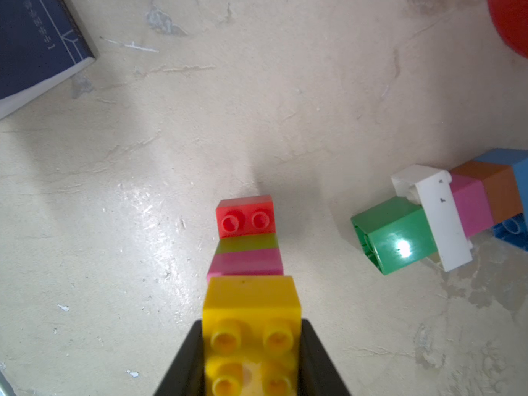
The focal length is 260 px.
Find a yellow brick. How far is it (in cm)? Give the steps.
Location: (251, 314)
Edge pixels: (204, 349), (298, 349)
Size in pixels = 298 − 204 = 94 px
Actual size ≈ 2.9 cm
Depth = focal length × actual size ÷ size in pixels = 260 × 2.9 ÷ 94 = 8.0 cm
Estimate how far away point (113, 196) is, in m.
0.200
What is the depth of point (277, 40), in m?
0.178
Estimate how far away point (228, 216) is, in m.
0.143
